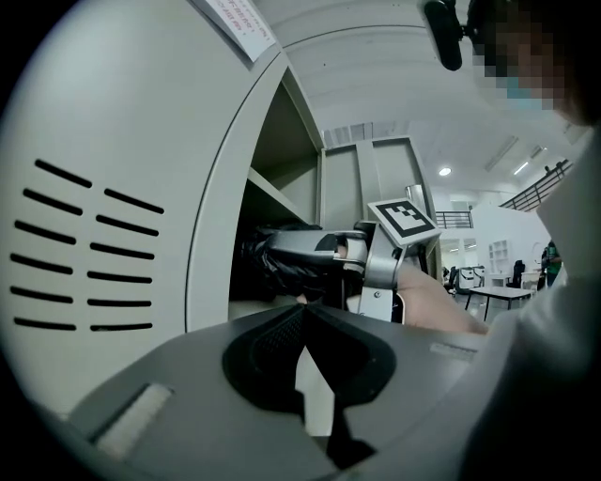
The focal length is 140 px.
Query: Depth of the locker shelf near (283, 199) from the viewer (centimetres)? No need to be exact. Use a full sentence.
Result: From the lens, the locker shelf near (283, 199) is about 27 centimetres away.
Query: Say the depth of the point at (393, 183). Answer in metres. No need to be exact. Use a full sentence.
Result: The z-distance from the camera to the point at (393, 183) is 0.28 metres.
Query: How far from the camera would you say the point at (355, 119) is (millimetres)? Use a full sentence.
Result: The estimated depth of the point at (355, 119) from the camera is 910 millimetres.
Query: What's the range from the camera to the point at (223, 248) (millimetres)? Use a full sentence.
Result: Measured from the camera, the point at (223, 248) is 84 millimetres away.
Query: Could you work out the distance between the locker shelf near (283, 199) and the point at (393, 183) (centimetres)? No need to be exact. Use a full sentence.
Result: The Euclidean distance from the locker shelf near (283, 199) to the point at (393, 183) measures 25 centimetres.
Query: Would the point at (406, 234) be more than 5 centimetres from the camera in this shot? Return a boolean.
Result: True
